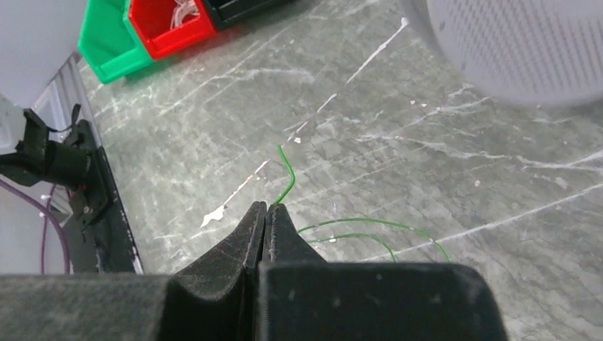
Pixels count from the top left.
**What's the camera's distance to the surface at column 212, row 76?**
0.50 meters

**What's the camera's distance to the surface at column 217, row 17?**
0.46 meters

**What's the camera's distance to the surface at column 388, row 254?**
0.32 meters

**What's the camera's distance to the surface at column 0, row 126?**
0.43 meters

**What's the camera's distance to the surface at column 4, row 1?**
0.61 meters

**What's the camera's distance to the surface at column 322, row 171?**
0.38 meters

